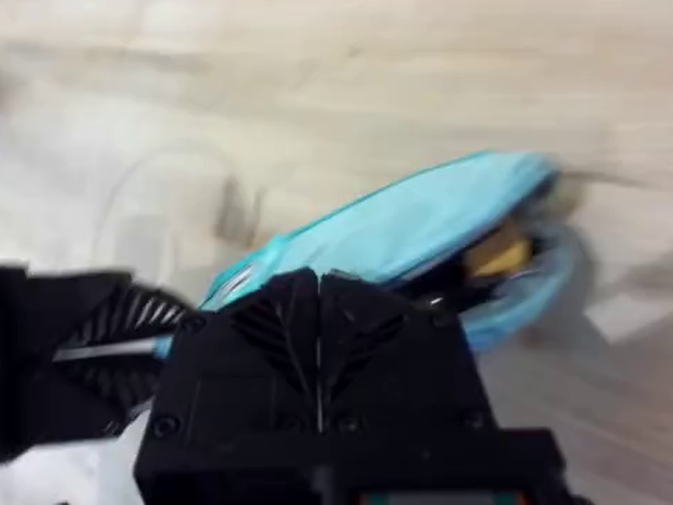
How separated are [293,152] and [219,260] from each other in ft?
0.327

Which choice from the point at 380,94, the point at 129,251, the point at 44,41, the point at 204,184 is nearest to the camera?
the point at 380,94

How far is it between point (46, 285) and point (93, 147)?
262 mm

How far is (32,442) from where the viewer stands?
25.2 cm

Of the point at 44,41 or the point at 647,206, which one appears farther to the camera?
the point at 44,41

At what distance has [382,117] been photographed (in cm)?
32.5

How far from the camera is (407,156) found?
31.4 cm

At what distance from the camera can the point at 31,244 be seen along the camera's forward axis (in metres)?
0.519

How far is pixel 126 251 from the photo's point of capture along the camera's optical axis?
17.32 inches

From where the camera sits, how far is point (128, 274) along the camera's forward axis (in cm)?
27.2

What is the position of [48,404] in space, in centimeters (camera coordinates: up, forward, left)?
(-7.7, 25.4, 14.6)

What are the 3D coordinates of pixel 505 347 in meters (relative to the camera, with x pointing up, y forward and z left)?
(-0.050, 0.276, -0.089)

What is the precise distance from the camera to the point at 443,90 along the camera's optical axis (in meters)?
0.306

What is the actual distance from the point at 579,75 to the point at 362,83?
5.05 inches

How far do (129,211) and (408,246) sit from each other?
30.4 cm

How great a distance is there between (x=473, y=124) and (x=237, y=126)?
18.0cm

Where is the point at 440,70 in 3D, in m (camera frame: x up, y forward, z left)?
(0.109, 0.308, -0.062)

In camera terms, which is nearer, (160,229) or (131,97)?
(160,229)

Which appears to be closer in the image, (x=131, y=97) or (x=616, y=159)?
(x=616, y=159)

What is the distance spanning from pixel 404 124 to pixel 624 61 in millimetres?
117

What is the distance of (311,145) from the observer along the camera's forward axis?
350mm

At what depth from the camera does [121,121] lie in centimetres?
46.2

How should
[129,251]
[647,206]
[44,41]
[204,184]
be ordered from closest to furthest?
[647,206]
[204,184]
[129,251]
[44,41]
